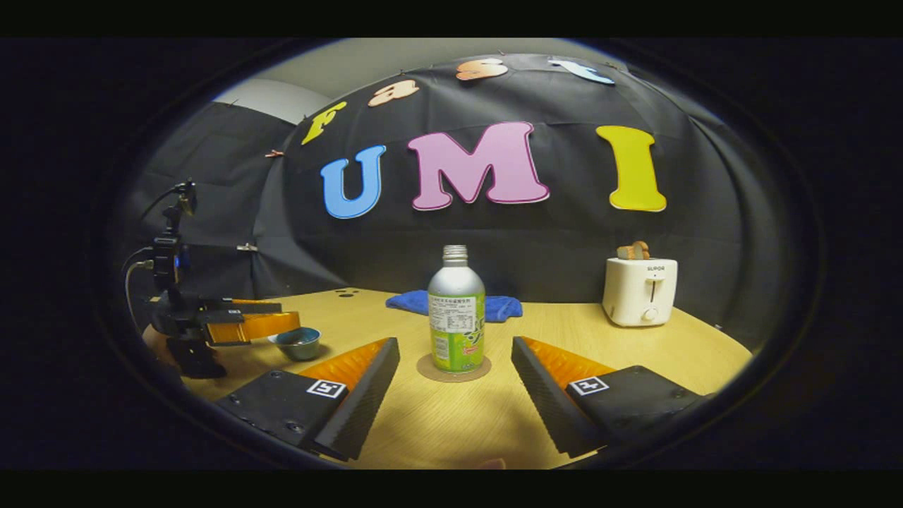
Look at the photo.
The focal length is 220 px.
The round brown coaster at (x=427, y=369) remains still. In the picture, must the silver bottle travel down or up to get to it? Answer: Down.
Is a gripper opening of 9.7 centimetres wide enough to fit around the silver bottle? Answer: Yes.
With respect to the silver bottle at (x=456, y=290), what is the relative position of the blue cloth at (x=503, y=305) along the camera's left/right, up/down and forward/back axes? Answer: 10.8 centimetres right, 6.5 centimetres down, 24.2 centimetres forward.
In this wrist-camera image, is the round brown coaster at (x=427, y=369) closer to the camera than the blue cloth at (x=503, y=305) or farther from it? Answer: Closer.
